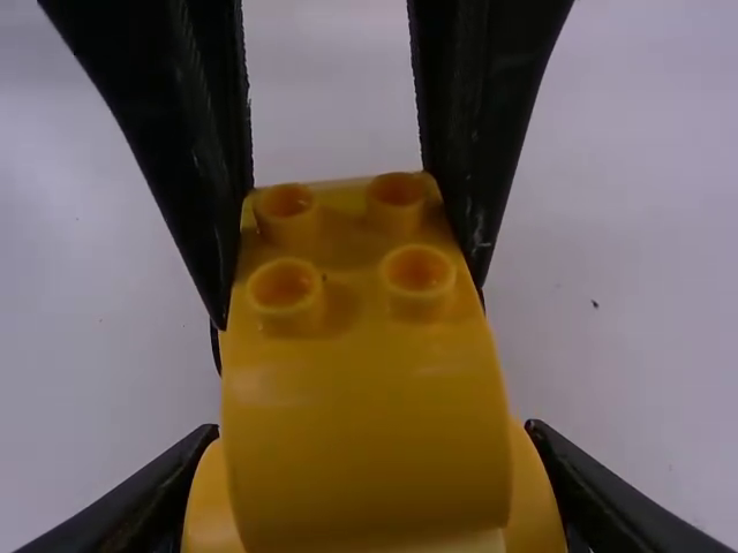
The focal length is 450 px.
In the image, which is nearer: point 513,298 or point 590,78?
point 513,298

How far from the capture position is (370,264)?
64mm

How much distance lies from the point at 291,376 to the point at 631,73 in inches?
10.82

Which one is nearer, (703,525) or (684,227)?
(703,525)

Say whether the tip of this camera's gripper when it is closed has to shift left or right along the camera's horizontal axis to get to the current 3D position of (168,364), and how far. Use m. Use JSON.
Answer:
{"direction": "left", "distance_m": 0.055}

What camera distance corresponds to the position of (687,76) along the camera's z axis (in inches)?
9.56

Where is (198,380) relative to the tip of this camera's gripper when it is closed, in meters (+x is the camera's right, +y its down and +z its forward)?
(-0.045, -0.009, 0.022)

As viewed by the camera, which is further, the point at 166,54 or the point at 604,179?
the point at 604,179

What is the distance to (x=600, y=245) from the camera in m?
0.152

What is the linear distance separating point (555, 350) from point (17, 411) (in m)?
0.139

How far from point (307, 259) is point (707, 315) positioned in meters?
0.128

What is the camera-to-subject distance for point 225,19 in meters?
0.076

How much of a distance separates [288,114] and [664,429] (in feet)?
0.620

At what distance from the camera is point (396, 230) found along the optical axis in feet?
0.222

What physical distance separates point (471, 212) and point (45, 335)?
12.6 centimetres

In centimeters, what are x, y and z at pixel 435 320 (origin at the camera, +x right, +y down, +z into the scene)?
(0.8, 0.5, 5.8)

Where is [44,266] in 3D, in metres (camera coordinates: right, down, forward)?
(-0.105, -0.005, 0.145)

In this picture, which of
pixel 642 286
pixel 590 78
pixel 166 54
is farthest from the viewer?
pixel 590 78

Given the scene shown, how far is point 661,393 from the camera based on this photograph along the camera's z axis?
0.377ft

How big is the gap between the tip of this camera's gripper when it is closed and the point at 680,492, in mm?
69

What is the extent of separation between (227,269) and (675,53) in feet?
1.027

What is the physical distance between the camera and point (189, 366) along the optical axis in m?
0.120

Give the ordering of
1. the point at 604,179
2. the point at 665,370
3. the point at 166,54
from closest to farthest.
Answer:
the point at 166,54
the point at 665,370
the point at 604,179

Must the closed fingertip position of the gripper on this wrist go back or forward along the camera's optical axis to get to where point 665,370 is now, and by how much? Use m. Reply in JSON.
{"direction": "forward", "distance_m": 0.025}

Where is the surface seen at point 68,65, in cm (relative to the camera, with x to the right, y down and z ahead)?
(-16.9, -12.1, 25.0)

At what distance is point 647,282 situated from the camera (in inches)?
5.54

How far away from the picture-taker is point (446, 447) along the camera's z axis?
0.055 metres
